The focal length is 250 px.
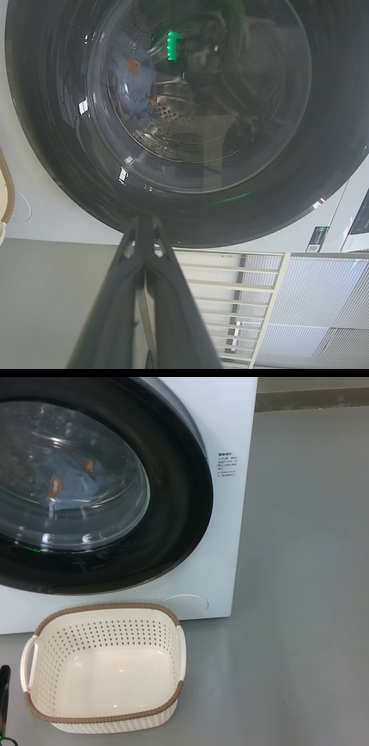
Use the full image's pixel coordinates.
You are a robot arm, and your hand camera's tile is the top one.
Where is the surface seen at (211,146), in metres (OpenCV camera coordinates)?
(0.041, -0.058, 0.388)

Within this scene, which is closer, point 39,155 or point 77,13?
point 77,13

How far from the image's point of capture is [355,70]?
28.1cm

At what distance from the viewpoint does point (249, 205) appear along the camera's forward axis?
1.281 feet

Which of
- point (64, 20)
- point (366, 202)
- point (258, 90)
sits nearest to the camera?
point (64, 20)

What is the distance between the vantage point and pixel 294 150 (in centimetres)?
35.1

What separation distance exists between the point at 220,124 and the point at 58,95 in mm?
229

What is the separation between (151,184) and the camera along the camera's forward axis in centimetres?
39.6

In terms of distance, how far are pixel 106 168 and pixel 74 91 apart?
12.0cm

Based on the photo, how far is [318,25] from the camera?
10.92 inches

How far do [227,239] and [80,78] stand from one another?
1.048 ft

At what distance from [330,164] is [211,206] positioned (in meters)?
0.166

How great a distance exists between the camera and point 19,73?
0.282m

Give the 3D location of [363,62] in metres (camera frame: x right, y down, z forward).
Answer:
(0.186, -0.128, 0.272)

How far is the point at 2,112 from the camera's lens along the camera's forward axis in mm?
348

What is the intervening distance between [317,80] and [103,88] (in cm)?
27.9

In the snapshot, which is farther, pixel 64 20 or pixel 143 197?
pixel 143 197

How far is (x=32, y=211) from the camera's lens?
0.459 metres

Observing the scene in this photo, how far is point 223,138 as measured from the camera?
378 mm

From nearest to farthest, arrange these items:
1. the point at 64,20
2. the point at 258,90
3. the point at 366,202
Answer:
the point at 64,20
the point at 258,90
the point at 366,202

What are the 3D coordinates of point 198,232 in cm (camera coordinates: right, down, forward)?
(2.2, 7.7, 40.3)

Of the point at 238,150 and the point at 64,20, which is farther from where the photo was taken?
the point at 238,150

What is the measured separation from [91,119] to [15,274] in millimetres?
480
